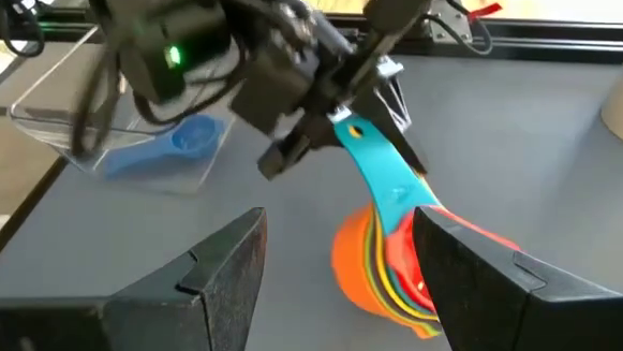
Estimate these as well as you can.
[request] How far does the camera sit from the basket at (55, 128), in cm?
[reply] 28.1 cm.
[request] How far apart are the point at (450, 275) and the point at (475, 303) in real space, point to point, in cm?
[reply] 1.0 cm.
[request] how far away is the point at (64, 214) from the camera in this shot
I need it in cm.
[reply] 33.9 cm.
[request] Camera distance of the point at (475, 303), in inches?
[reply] 3.0 in.
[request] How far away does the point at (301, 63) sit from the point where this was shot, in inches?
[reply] 7.5 in.
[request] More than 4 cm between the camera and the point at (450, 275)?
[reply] Yep.
